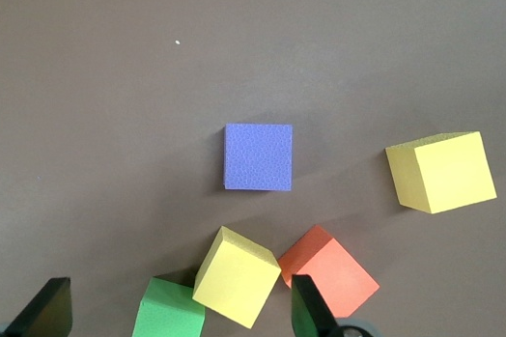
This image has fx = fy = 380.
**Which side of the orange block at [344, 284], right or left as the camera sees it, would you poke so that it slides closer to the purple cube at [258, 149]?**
right

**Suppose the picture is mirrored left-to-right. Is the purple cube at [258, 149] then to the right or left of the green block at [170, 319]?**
left

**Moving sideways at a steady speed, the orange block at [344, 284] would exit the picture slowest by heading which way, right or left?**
left

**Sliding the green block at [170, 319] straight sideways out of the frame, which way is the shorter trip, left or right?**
left

